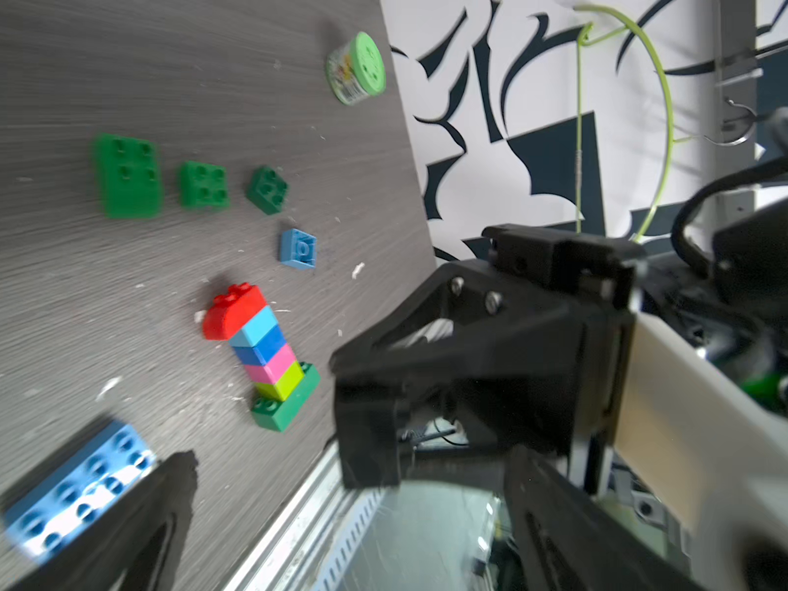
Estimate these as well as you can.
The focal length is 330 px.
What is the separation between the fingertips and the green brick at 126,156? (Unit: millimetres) 230 millimetres
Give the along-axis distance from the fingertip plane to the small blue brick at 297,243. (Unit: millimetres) 263 millimetres
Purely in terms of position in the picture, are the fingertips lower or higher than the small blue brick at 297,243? lower
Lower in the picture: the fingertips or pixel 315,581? pixel 315,581
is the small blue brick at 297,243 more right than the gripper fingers no
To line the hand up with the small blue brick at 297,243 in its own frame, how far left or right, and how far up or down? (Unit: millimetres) left 51 millimetres, down 31 millimetres
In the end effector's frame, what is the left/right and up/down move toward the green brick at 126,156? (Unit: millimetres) left 145 millimetres, up 60 millimetres
